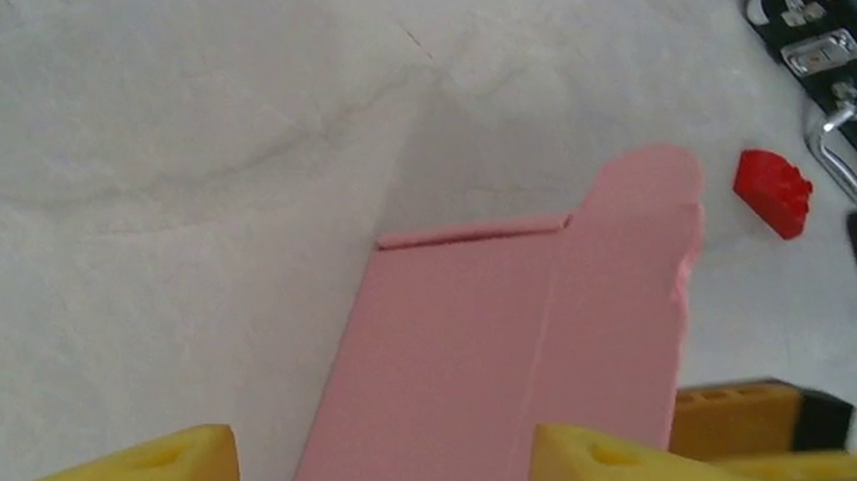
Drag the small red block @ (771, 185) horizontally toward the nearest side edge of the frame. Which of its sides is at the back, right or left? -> Left.
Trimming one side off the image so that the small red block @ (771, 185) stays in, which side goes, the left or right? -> Left.
